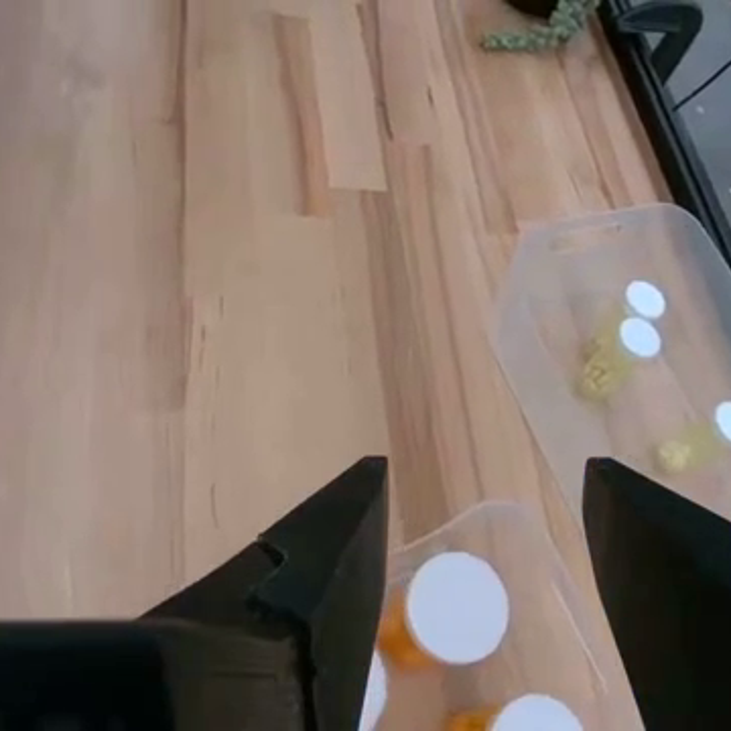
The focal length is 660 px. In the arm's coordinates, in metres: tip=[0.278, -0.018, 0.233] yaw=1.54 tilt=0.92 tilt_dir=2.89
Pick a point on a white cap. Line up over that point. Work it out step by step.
White cap: at (457, 597)
Going straight down, the gripper lands at: (316, 660)
Gap right in the picture ≈ 0.048 m
Gap up in the picture ≈ 0.018 m
Picture right, in the arm's axes = (cos(yaw), sin(yaw)) = (cos(1.54), sin(1.54)) = (0.031, 1.000)
Picture up, in the arm's axes = (-sin(yaw), cos(yaw)) = (-1.000, 0.031)
Move = gap right × picture right + gap up × picture up = 0.048 × (0.031, 1.000) + 0.018 × (-1.000, 0.031) = (-0.017, 0.049) m
Target = tip + move = (0.278, -0.018) + (-0.017, 0.049) = (0.261, 0.031) m
Distance to move = √((-0.017)² + 0.049²) = 0.052 m
Lined up before the move (within 0.02 m)? 0.052 ≥ 0.02, so no
